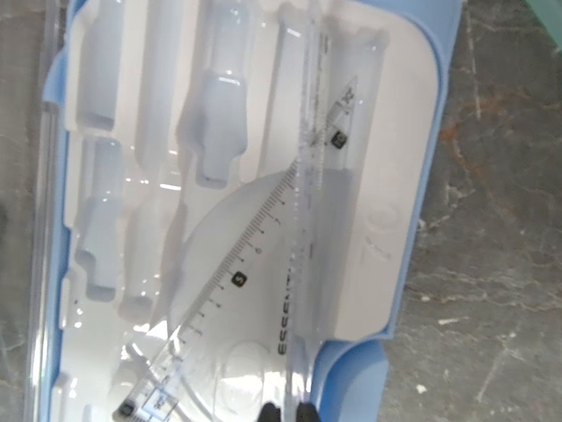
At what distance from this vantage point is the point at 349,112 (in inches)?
3.67

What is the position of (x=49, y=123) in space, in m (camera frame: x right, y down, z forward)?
(-0.069, -0.024, 0.109)

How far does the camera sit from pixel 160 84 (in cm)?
9.2

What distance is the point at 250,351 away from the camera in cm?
10.7

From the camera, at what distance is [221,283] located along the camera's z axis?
0.339ft

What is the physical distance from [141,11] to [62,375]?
0.329 feet

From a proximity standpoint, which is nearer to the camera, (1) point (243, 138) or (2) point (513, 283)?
(1) point (243, 138)

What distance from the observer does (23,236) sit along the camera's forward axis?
11.5 cm

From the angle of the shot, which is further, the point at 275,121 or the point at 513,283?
the point at 513,283

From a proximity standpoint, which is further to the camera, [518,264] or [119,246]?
[518,264]

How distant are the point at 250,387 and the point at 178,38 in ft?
0.31

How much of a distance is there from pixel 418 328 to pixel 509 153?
0.209 ft

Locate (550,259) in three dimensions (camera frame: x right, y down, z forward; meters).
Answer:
(0.096, 0.016, 0.122)

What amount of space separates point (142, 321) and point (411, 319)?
89 millimetres

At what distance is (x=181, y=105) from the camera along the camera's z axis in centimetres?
9.2

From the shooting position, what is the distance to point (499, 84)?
0.367ft

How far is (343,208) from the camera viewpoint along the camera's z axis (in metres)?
0.10

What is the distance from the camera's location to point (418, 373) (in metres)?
0.13

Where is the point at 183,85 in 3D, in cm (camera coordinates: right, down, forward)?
(-2.5, -2.9, 9.1)

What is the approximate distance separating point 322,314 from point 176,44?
78 millimetres

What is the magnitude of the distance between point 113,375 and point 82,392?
0.45 inches
